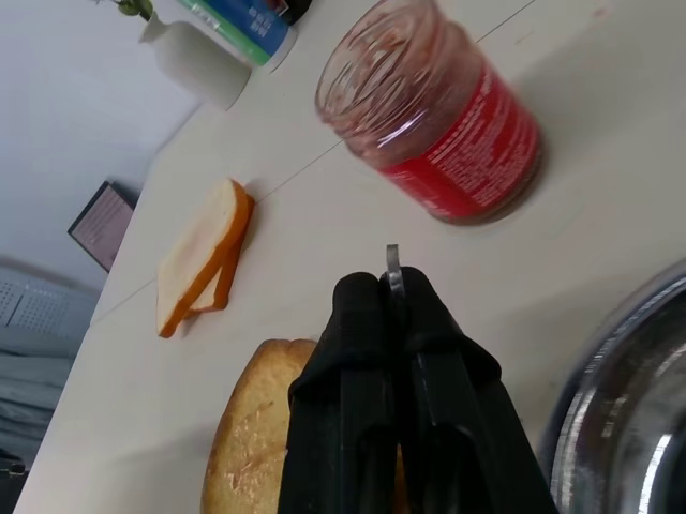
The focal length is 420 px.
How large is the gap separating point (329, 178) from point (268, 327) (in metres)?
0.11

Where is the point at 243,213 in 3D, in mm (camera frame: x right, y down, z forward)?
(-76, -36, 343)

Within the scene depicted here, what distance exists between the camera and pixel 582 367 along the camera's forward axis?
0.386 ft

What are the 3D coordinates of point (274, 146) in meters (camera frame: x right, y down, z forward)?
(-0.059, -0.104, 0.396)

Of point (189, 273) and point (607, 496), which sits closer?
point (607, 496)

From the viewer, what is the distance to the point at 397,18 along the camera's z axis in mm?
145

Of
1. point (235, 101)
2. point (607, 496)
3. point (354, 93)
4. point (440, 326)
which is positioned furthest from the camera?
point (235, 101)

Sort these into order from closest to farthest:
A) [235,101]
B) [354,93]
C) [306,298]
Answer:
[354,93] → [306,298] → [235,101]

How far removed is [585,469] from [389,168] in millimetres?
111

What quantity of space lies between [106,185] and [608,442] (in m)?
1.05

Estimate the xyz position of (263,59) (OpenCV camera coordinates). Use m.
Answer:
(-0.087, -0.231, 0.492)

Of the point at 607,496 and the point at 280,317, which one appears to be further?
the point at 280,317

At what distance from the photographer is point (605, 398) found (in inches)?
4.50

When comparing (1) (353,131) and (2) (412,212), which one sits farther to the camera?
(2) (412,212)

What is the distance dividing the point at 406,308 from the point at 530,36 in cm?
18.8

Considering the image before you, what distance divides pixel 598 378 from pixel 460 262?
0.07 metres

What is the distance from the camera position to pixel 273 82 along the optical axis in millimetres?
481

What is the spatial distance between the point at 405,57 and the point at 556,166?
74 millimetres

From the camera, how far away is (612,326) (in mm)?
124

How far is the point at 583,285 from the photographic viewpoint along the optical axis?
13.7 cm

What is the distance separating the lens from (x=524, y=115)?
16.0 centimetres

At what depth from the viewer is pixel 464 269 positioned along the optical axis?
0.18 m

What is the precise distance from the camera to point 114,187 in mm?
953
